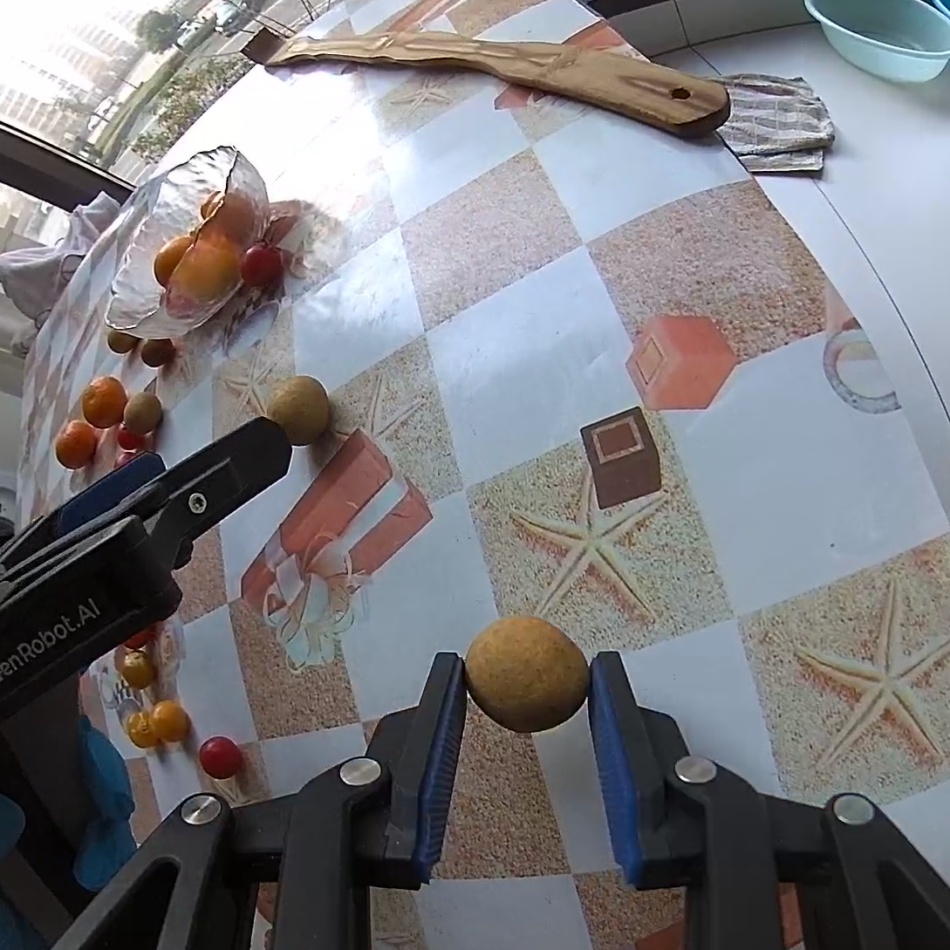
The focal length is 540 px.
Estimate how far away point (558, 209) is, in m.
0.17
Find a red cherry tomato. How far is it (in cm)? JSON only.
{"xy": [263, 264], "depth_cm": 22.0}
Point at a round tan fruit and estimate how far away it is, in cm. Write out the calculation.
Location: (525, 670)
Edge pixels: (479, 632), (571, 715)
Size in the image = sqrt((571 - 479)**2 + (715 - 632)**2) = 124 px
True size ~ 2.8 cm
Depth = focal length * true size / size in the image = 540 * 2.8 / 124 = 12.2 cm
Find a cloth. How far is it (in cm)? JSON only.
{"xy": [777, 126], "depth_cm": 62.9}
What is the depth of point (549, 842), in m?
0.14
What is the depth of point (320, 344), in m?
0.21
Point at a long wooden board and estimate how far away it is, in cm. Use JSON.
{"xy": [680, 103], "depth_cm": 14.0}
